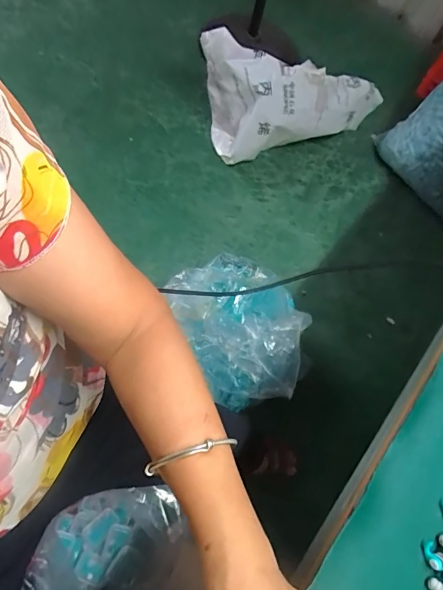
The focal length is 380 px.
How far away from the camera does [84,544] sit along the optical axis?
0.630 m

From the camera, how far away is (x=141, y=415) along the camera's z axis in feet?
0.918

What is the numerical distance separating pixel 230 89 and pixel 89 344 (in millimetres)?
1154

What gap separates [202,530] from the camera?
0.793 feet

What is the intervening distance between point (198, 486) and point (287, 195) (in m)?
1.198

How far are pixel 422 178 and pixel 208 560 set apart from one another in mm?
1342

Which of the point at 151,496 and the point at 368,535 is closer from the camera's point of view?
the point at 368,535

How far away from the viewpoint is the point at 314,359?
1.126 m

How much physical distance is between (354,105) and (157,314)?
1.346m

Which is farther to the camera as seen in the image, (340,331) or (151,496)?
(340,331)

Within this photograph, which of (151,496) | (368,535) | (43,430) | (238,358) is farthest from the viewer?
(238,358)

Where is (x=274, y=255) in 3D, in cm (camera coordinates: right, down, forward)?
(17.2, -12.6, 122.1)

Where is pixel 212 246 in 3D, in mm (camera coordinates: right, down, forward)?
(-29, -152, 1197)

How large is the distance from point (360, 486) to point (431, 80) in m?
1.746

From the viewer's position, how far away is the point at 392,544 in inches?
11.74

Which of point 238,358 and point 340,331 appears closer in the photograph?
point 238,358

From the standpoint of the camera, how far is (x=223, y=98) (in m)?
1.268

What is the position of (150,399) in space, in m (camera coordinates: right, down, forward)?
(-0.051, 0.076, 0.275)

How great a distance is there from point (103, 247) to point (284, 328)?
0.521 m

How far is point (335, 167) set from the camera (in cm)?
134.3

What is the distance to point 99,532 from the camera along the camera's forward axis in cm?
63.8

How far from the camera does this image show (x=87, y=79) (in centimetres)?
156.1

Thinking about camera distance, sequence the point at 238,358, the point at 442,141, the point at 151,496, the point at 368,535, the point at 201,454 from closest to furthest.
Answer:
the point at 201,454
the point at 368,535
the point at 151,496
the point at 238,358
the point at 442,141
